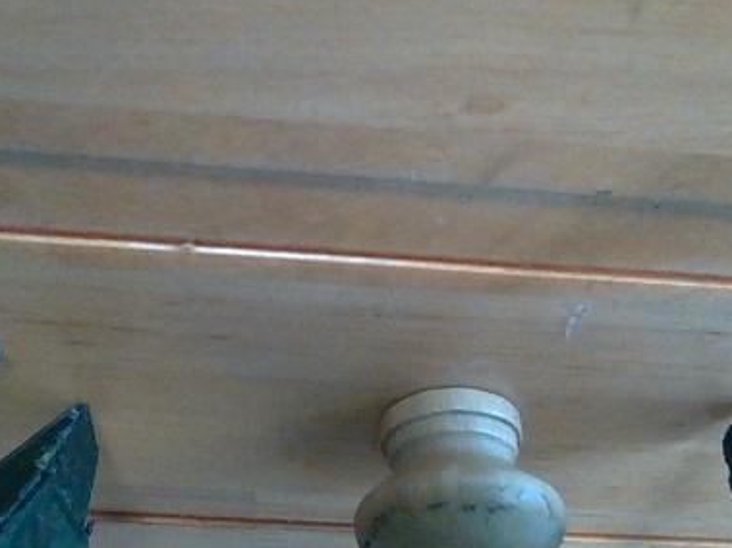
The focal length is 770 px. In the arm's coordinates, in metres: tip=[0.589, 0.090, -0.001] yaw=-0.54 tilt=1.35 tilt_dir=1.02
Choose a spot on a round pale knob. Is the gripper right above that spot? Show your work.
Round pale knob: at (460, 496)
Where the gripper would land: (396, 420)
Error right in the image ≈ 0.006 m
Error up in the image ≈ -0.015 m
Image right, in the arm's axes = (cos(yaw), sin(yaw)) = (cos(-0.54), sin(-0.54)) = (0.858, -0.514)
Image up, in the arm's axes = (-sin(yaw), cos(yaw)) = (0.514, 0.858)
Move = error right × image right + error up × image up = 0.006 × (0.858, -0.514) + (-0.015) × (0.514, 0.858) = (-0.003, -0.016) m
Goal = tip + move = (0.589, 0.090) + (-0.003, -0.016) = (0.586, 0.074) m
Length of the move = √((-0.003)² + (-0.016)²) = 0.016 m
Lined up (within 0.02 m)? 0.016 < 0.02, so yes
